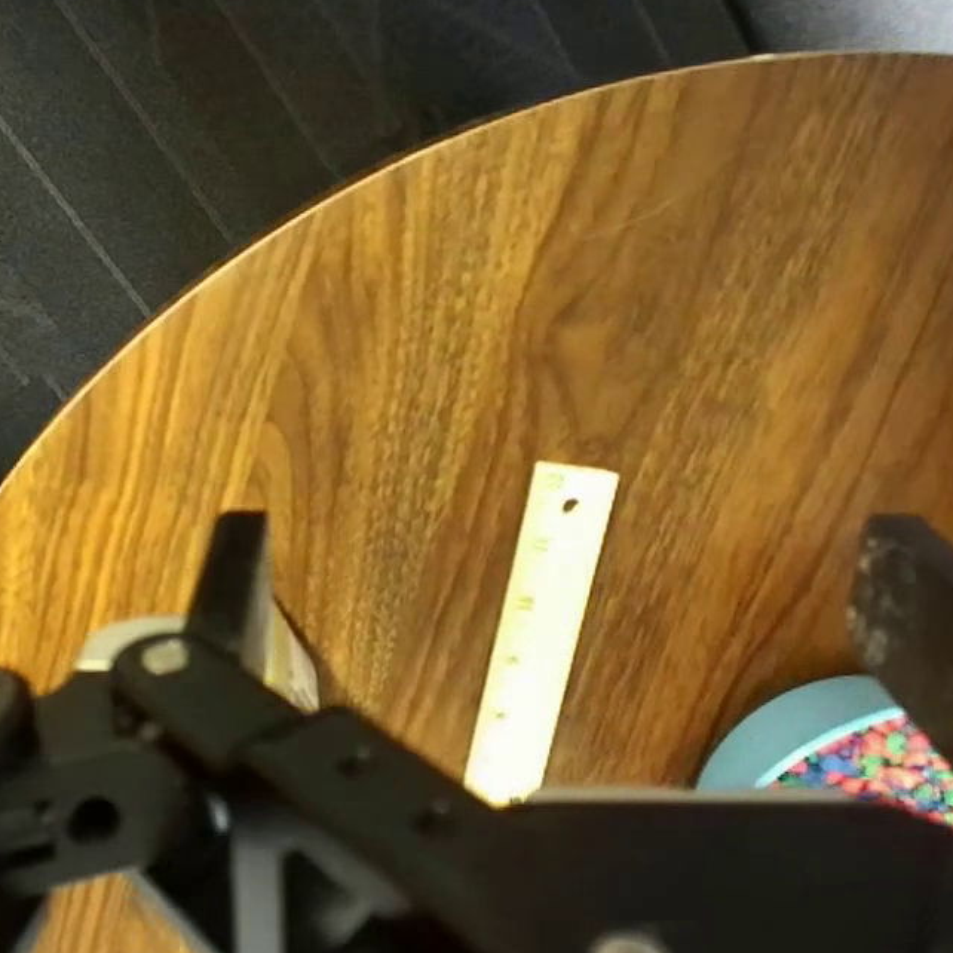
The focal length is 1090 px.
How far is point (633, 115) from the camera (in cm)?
36.5
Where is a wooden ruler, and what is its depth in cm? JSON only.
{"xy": [573, 490], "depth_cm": 40.5}
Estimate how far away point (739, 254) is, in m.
0.39
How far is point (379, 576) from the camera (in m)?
0.41
